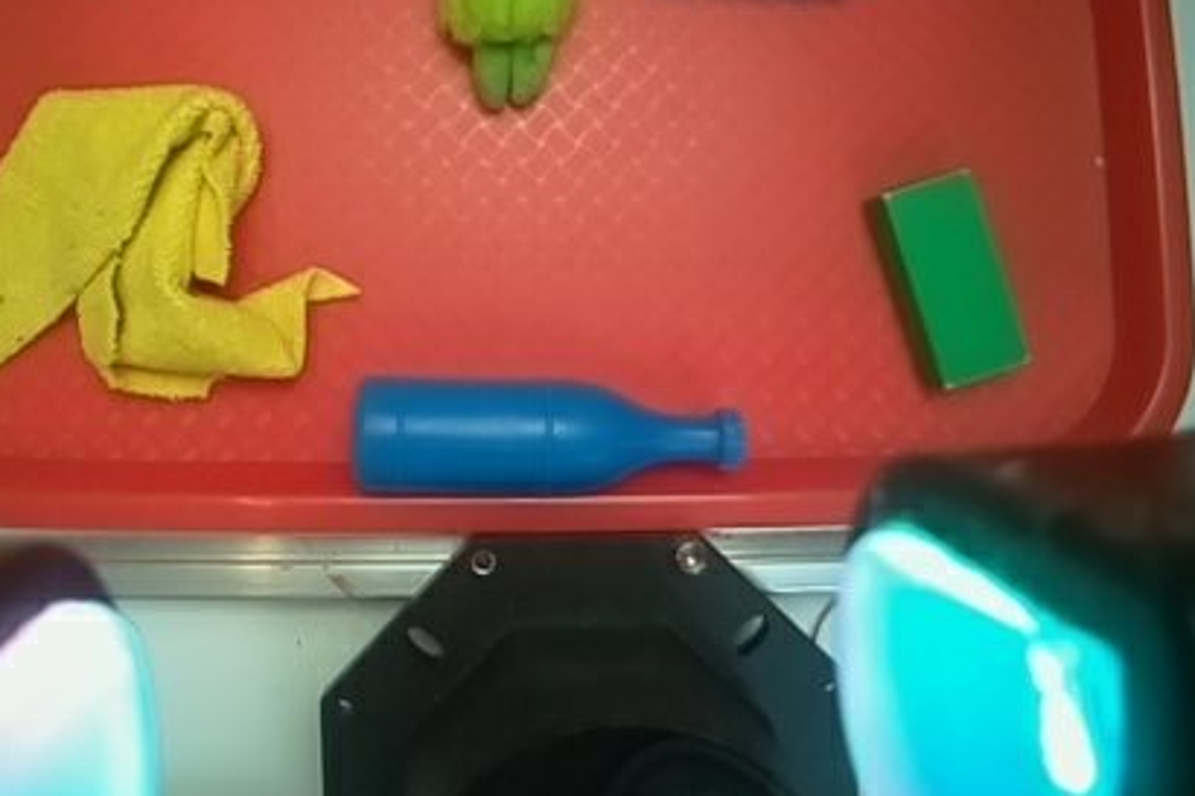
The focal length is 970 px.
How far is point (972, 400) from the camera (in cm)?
29.5
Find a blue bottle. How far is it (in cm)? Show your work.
Position in the image: (529, 435)
Edges: (354, 437), (747, 437)
Size in the image = 747 - 354 = 393 px
Actual size: about 11.2 cm
Depth = focal length * actual size / size in the image = 970 * 11.2 / 393 = 27.6 cm
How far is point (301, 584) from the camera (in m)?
0.295
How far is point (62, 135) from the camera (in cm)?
28.9
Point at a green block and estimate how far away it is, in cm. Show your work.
Position in the image: (948, 275)
Edges: (918, 184), (981, 382)
Size in the image = sqrt((981 - 918)^2 + (382 - 184)^2) = 208 px
Actual size: about 6.2 cm
Depth = focal length * actual size / size in the image = 970 * 6.2 / 208 = 28.9 cm
